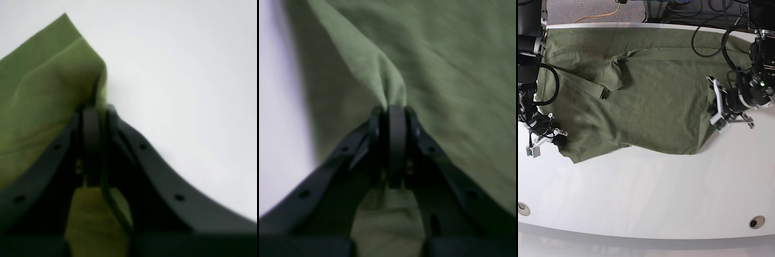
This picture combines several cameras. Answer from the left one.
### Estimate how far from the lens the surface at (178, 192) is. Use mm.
approx. 62 millimeters

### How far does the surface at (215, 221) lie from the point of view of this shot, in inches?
approx. 2.1 inches

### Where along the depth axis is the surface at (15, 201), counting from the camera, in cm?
approx. 5.4 centimeters

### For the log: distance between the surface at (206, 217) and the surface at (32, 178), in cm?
approx. 5.4 centimeters

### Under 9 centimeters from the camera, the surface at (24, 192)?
yes

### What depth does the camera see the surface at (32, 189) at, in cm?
approx. 5.8 centimeters

